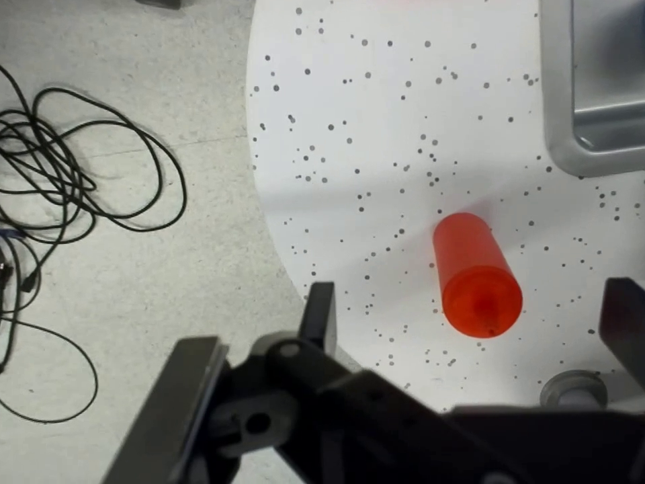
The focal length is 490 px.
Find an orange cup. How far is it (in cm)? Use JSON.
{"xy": [482, 293], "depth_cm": 20.3}
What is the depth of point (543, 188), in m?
0.28
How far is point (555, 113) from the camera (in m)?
0.26
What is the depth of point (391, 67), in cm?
25.7
